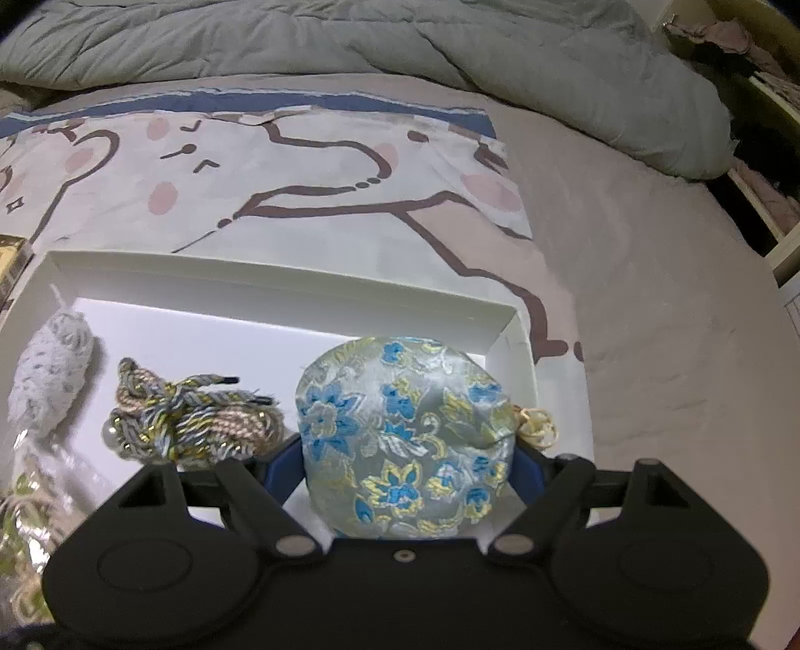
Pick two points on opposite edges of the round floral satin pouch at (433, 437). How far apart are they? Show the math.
True size ≈ 7.0 cm
Edge pixels: (301, 437), (514, 437)
Size in pixels = 514 − 301 = 213 px
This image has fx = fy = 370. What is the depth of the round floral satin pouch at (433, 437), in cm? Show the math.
Distance from the camera = focal length × true size ÷ size in pixels = 370 × 7.0 ÷ 213 = 12.2 cm
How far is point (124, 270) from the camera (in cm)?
17.5
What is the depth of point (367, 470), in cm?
11.2
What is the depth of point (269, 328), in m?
0.213
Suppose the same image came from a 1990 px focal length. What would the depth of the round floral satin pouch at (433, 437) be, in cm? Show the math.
Distance from the camera = focal length × true size ÷ size in pixels = 1990 × 7.0 ÷ 213 = 65.4 cm
